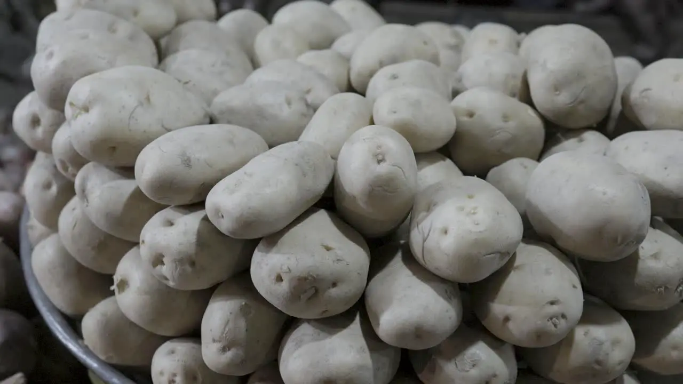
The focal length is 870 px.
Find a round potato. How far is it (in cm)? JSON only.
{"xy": [194, 161], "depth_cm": 60.6}
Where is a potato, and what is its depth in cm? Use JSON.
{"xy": [129, 111], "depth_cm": 63.8}
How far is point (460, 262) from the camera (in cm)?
56.7
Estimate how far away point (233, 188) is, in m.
0.58
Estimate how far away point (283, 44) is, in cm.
83.7
